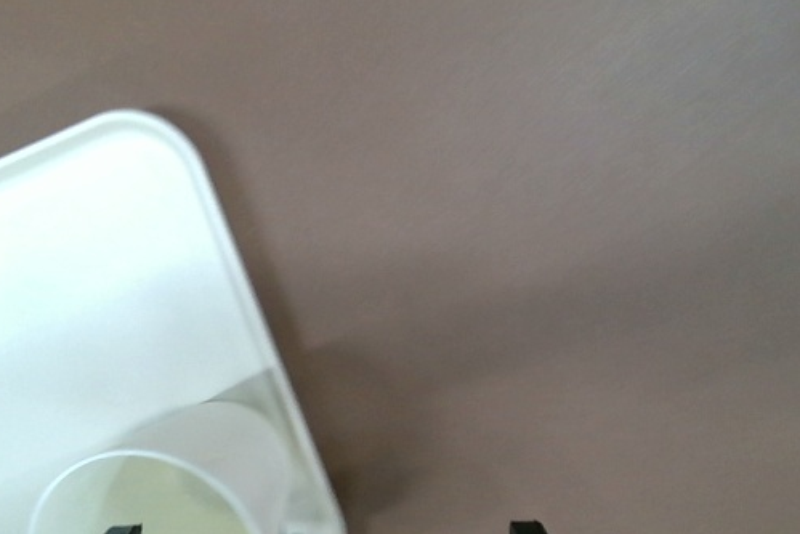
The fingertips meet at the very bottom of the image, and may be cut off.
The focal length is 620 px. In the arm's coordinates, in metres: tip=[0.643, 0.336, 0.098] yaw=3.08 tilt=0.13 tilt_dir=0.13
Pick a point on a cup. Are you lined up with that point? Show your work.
Cup: at (220, 456)
Where the gripper would land: (370, 414)
Error right in the picture: about -0.044 m
Error up in the picture: about 0.003 m
Picture right, in the arm's axes = (cos(yaw), sin(yaw)) = (cos(3.08), sin(3.08)) = (-0.998, 0.062)
Picture up, in the arm's axes = (-sin(yaw), cos(yaw)) = (-0.062, -0.998)
Move = error right * picture right + error up * picture up = -0.044 * (-0.998, 0.062) + 0.003 * (-0.062, -0.998) = (0.044, -0.006) m
New position = tip + move = (0.643, 0.336) + (0.044, -0.006) = (0.687, 0.330) m
Length of the move = sqrt(0.044^2 + (-0.006)^2) = 0.044 m
Lined up (within 0.02 m)? 0.044 >= 0.02, so no
